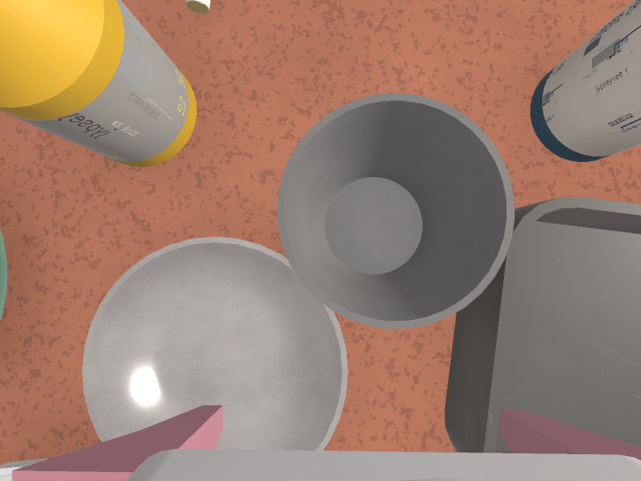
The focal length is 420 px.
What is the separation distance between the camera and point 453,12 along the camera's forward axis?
25.9 centimetres

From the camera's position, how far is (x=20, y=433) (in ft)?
0.850

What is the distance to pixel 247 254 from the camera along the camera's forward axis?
0.230 meters

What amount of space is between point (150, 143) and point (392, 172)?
0.134 metres

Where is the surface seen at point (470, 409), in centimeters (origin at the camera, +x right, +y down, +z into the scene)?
(7.4, 8.4, 21.0)

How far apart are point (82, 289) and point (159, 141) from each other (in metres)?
0.106

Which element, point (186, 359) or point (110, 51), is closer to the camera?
point (110, 51)

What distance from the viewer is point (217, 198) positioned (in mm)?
260

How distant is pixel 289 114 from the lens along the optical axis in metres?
0.260

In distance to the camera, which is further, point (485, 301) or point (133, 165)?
point (133, 165)

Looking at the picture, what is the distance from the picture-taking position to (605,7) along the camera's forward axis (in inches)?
10.10

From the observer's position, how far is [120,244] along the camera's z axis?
0.261 metres

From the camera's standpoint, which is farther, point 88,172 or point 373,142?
point 88,172

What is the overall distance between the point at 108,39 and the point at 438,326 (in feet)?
0.716

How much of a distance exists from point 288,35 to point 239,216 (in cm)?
11.6

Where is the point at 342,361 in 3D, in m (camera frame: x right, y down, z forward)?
(0.011, 0.062, 0.217)

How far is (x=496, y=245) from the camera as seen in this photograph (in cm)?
16.6

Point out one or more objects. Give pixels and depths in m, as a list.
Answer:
- bottle (93, 79): 0.163 m
- bowl (216, 347): 0.253 m
- bin (554, 328): 0.248 m
- cup (395, 210): 0.252 m
